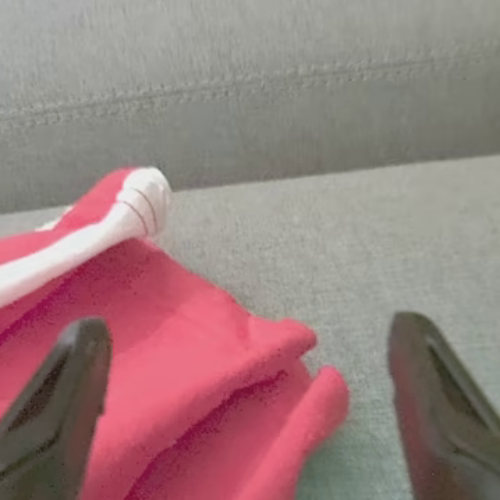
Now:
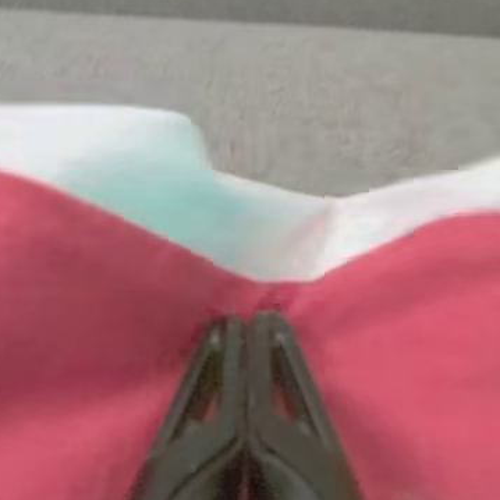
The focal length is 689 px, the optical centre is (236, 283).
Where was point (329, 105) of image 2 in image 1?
hidden
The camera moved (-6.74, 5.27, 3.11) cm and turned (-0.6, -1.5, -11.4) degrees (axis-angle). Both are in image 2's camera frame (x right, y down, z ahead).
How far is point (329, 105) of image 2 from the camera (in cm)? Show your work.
In image 1: hidden, so can't triangulate
Estimated depth ~ 18.0 cm
